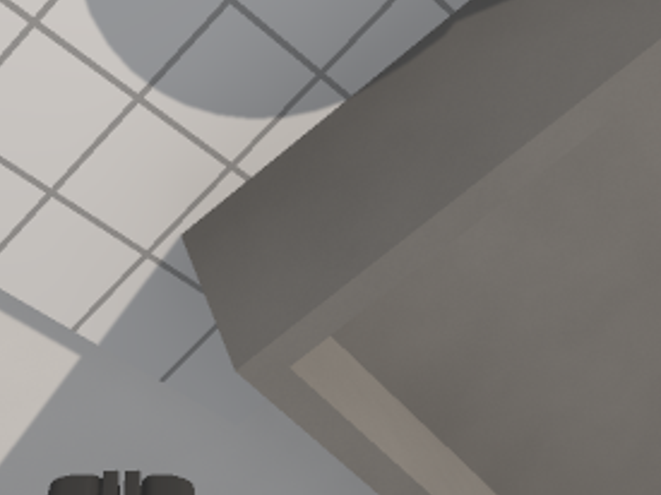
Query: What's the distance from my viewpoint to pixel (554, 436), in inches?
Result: Maybe 13.0 in.
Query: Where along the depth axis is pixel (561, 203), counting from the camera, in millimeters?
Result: About 283 mm from the camera.
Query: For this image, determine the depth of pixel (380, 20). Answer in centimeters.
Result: Close to 24.2 cm.
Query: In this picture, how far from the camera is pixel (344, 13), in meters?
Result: Roughly 0.238 m from the viewpoint.
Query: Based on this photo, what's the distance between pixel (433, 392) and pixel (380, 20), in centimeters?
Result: Around 10.6 cm, point to point.
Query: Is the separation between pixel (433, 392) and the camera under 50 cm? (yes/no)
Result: Yes.
